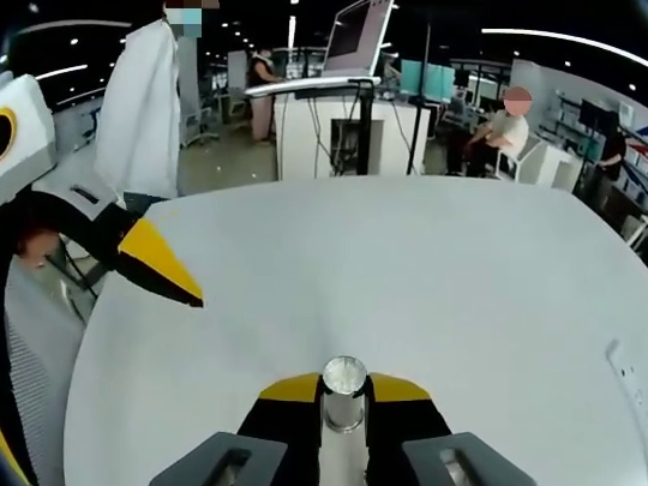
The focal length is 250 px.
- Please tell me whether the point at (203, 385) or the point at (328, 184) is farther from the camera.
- The point at (328, 184).
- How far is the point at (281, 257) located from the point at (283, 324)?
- 8.5 cm.
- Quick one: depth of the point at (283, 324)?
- 19.8 cm.
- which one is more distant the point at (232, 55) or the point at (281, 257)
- The point at (232, 55).
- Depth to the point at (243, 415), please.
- 13.4 cm.
